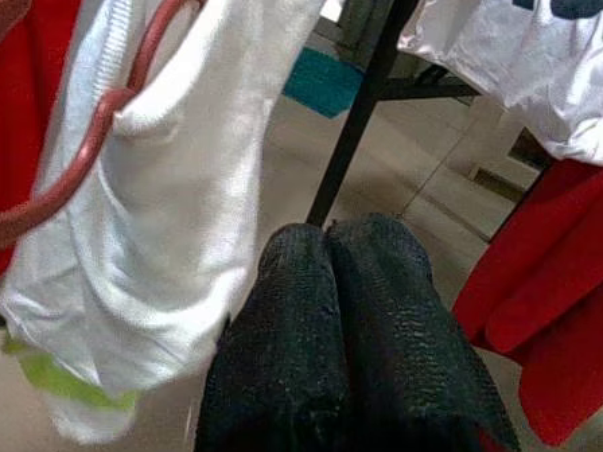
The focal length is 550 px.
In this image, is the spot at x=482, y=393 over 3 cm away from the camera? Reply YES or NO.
YES
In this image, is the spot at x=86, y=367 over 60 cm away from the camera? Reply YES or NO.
NO
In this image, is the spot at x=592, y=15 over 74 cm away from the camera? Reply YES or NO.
NO
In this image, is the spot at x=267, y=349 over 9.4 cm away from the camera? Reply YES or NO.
NO
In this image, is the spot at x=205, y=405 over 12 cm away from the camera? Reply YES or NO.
NO
